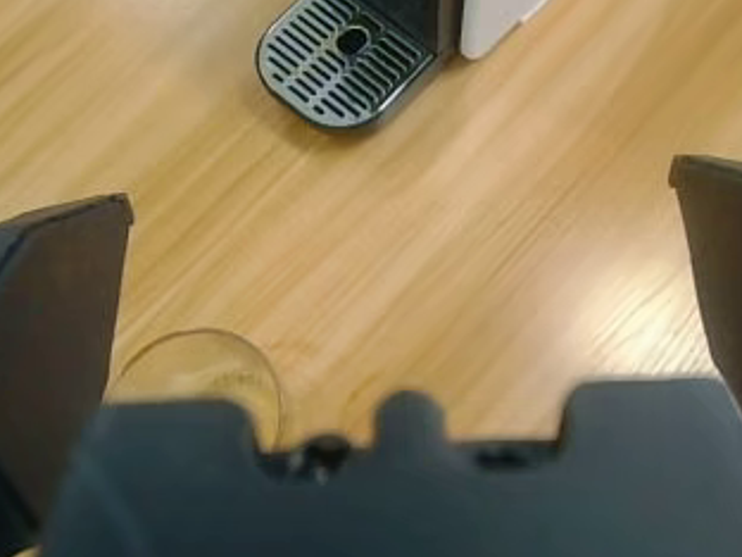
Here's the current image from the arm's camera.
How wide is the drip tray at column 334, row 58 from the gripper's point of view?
8.1 centimetres
